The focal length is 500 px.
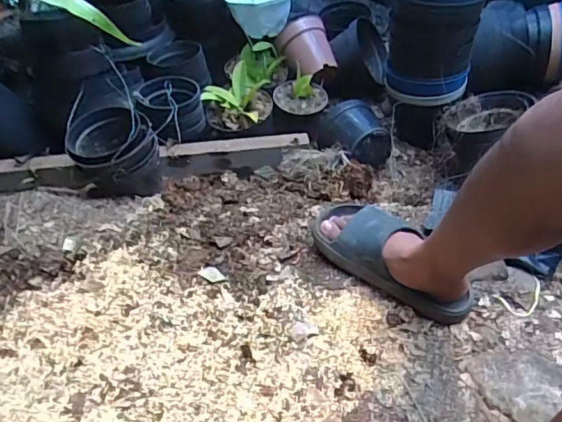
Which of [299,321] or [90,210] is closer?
[299,321]

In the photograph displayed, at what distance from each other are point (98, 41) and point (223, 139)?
338 mm

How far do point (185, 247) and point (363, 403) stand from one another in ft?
1.348

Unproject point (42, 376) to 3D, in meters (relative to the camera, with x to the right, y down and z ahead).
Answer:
(-0.242, 0.172, 0.531)

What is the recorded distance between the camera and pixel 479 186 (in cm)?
48.7

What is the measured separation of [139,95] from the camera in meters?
1.114

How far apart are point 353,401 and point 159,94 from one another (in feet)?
2.477

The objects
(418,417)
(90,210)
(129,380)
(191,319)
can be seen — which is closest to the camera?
(129,380)

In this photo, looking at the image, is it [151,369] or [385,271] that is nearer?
[151,369]

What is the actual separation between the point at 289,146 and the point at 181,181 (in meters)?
0.238

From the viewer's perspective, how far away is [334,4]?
62.46 inches

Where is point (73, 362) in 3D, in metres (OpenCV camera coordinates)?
(-0.222, 0.168, 0.559)

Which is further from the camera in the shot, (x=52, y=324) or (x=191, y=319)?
(x=191, y=319)

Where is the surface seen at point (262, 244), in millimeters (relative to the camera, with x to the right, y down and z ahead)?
(-28, 63, 882)

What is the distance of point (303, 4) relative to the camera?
1536 millimetres

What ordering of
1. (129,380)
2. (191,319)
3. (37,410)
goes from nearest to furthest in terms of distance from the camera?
1. (37,410)
2. (129,380)
3. (191,319)

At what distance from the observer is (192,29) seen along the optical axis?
4.257ft

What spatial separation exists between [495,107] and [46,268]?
2.985 ft

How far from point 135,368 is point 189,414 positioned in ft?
0.264

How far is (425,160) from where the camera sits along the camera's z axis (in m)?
1.190

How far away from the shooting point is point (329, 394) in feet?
2.174

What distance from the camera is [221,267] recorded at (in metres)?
0.820

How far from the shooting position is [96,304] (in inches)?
27.16
